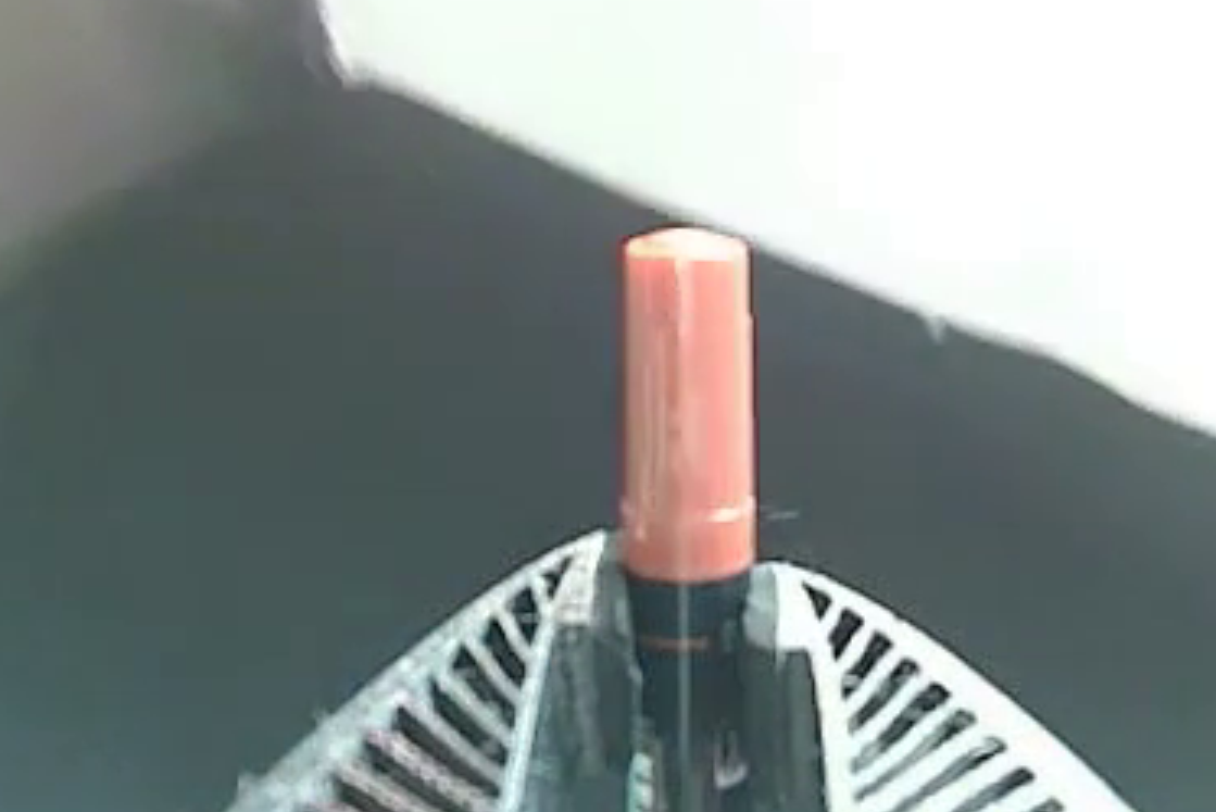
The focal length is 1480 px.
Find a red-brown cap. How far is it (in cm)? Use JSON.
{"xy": [689, 383], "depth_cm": 12.6}
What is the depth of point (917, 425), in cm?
56.2
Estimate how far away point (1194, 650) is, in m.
0.470
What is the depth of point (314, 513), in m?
0.561
